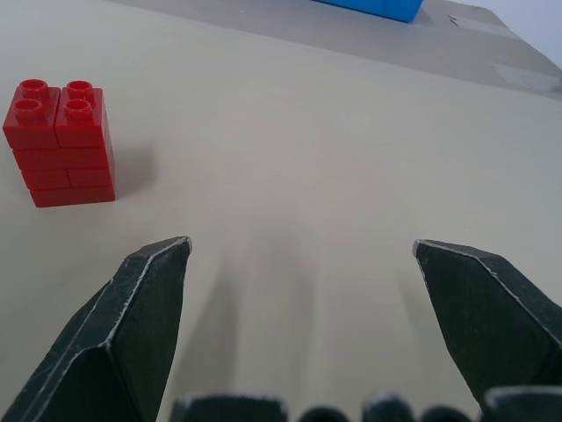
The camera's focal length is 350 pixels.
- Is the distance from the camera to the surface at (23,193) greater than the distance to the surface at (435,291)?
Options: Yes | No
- Yes
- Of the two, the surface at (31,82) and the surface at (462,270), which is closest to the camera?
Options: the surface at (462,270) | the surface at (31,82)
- the surface at (462,270)
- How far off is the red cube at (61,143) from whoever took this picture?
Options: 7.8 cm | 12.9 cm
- 12.9 cm
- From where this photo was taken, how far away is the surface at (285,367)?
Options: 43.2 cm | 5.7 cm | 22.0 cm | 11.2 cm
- 11.2 cm
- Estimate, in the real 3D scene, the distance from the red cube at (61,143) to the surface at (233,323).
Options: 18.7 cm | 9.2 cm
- 9.2 cm
